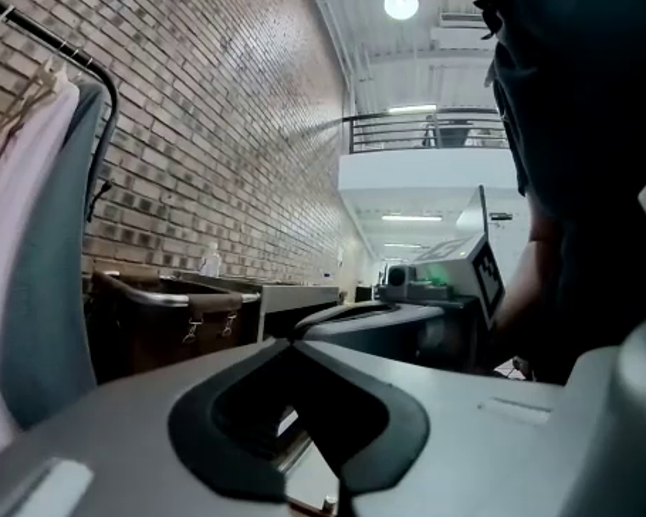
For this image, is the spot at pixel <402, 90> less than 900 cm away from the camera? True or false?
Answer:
true
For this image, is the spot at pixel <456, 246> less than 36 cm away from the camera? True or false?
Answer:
true
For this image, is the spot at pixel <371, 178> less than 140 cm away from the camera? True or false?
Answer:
false
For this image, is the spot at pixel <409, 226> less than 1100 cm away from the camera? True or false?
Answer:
true
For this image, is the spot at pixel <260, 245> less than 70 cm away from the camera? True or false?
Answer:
false
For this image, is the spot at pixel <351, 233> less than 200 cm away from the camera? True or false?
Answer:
false
